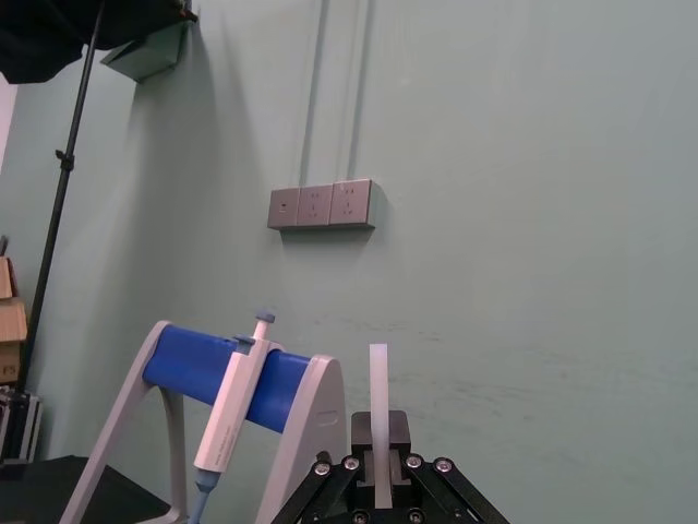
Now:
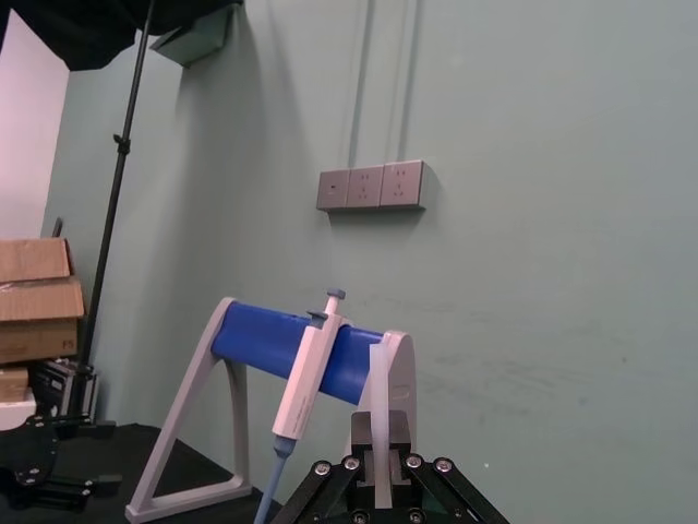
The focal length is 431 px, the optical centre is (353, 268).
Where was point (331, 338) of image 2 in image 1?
[258, 364]
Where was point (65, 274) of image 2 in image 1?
[8, 295]
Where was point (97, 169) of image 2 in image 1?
[46, 185]
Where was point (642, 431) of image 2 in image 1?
[582, 446]
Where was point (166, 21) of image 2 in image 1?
[115, 35]
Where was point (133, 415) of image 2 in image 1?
[77, 445]
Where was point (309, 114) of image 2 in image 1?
[261, 132]
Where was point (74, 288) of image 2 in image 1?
[17, 310]
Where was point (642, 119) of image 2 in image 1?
[575, 142]
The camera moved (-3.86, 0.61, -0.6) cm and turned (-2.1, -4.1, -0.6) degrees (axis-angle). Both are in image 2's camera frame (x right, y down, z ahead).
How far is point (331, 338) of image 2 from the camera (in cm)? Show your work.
Match in image 1: (258, 364)
Lens distortion: small
With the camera's turn undone = (258, 364) rotated by (2.1, 4.1, 0.6) degrees = (290, 346)
Shift in x = 290 − 331 = -41 px
Pixels from centre = 290 − 353 = -63 px
Depth = (focal length × move right − pixels from centre × move ahead) / shift = (431 × (-3.86) − (-63) × (-0.6)) / (-41) = (-1663.66 − 37.8) / (-41) = -1701.46 / (-41) = 41.5 cm
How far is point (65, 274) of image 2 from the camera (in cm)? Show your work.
Match in image 1: (8, 295)
Lens distortion: small
With the camera's turn undone = (8, 295) rotated by (2.1, 4.1, 0.6) degrees = (56, 275)
Shift in x = 56 − 65 = -9 px, too small to triangulate
Estimated depth ≈ 163.5 cm
